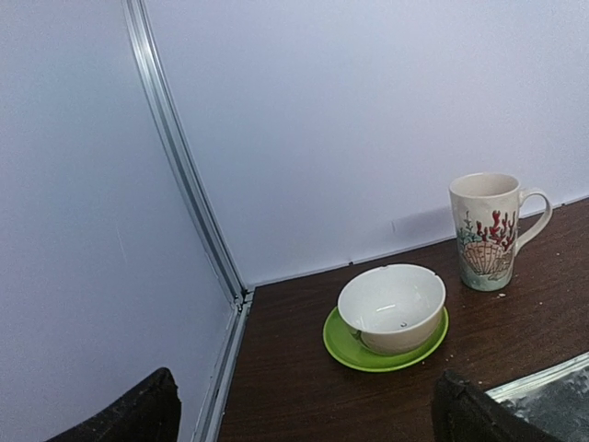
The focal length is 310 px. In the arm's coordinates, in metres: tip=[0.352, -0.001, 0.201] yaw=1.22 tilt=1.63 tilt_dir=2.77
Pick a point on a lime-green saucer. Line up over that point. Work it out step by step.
Lime-green saucer: at (348, 352)
Going straight down, the gripper lands: below the image
Error right in the image ≈ 0.002 m
Error up in the image ≈ 0.191 m
Image right, in the arm's axes = (cos(yaw), sin(yaw)) = (cos(1.22), sin(1.22)) = (0.344, 0.939)
Image up, in the arm's axes = (-sin(yaw), cos(yaw)) = (-0.939, 0.344)
Move = error right × image right + error up × image up = 0.002 × (0.344, 0.939) + 0.191 × (-0.939, 0.344) = (-0.179, 0.068) m
Goal = tip + move = (0.352, -0.001) + (-0.179, 0.068) = (0.173, 0.067) m
Length of the move = √((-0.179)² + 0.068²) = 0.191 m
Lined up before moving (within 0.02 m)? 0.191 ≥ 0.02, so no
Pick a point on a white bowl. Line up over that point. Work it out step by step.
White bowl: at (391, 306)
Going straight down, the gripper lands: below the image
Error right in the image ≈ 0.066 m
Error up in the image ≈ 0.236 m
Image right, in the arm's axes = (cos(yaw), sin(yaw)) = (cos(1.22), sin(1.22)) = (0.344, 0.939)
Image up, in the arm's axes = (-sin(yaw), cos(yaw)) = (-0.939, 0.344)
Move = error right × image right + error up × image up = 0.066 × (0.344, 0.939) + 0.236 × (-0.939, 0.344) = (-0.199, 0.143) m
Goal = tip + move = (0.352, -0.001) + (-0.199, 0.143) = (0.153, 0.142) m
Length of the move = √((-0.199)² + 0.143²) = 0.245 m
Lined up before moving (within 0.02 m)? 0.245 ≥ 0.02, so no
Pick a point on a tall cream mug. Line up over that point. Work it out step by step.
Tall cream mug: at (488, 200)
Going straight down, the gripper lands: below the image
Error right in the image ≈ 0.197 m
Error up in the image ≈ 0.226 m
Image right, in the arm's axes = (cos(yaw), sin(yaw)) = (cos(1.22), sin(1.22)) = (0.344, 0.939)
Image up, in the arm's axes = (-sin(yaw), cos(yaw)) = (-0.939, 0.344)
Move = error right × image right + error up × image up = 0.197 × (0.344, 0.939) + 0.226 × (-0.939, 0.344) = (-0.144, 0.263) m
Goal = tip + move = (0.352, -0.001) + (-0.144, 0.263) = (0.208, 0.262) m
Length of the move = √((-0.144)² + 0.263²) = 0.300 m
Lined up before moving (within 0.02 m)? 0.300 ≥ 0.02, so no
